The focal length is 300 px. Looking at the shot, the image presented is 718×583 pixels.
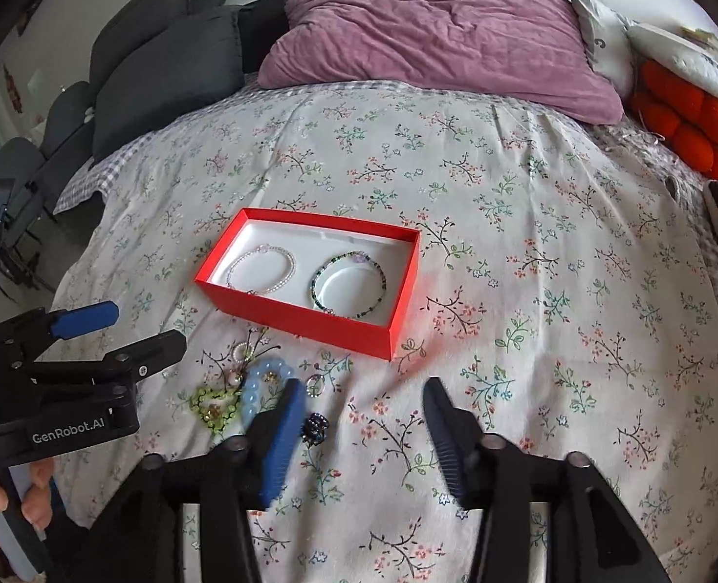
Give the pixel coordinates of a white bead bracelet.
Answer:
[262,271]

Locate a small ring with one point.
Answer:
(315,384)

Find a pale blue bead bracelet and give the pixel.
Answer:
(261, 388)

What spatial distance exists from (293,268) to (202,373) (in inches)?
5.16

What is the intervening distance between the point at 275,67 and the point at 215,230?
0.470 meters

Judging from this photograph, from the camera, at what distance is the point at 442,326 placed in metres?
0.249

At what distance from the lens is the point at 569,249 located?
0.266 m

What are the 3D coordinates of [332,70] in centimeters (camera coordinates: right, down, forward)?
(-5.8, -47.1, 51.1)

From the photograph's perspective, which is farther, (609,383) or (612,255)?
(612,255)

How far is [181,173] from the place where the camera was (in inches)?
17.88

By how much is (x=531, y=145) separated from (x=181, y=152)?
0.611 m

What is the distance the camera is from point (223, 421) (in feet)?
0.728

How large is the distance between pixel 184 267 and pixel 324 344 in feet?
0.673

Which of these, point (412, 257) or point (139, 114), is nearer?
point (412, 257)

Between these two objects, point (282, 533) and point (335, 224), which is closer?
point (282, 533)

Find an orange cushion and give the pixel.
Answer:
(693,116)

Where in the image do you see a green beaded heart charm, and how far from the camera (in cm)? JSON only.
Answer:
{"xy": [213, 407], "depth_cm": 22.9}

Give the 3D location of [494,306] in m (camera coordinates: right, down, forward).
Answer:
(0.120, 0.012, 0.248)

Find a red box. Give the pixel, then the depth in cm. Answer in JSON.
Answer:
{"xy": [310, 323], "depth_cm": 22.5}

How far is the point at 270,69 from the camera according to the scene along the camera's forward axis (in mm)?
533

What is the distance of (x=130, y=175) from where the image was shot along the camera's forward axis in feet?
1.782

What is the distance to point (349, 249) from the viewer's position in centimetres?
26.1

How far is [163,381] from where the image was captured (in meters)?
0.247
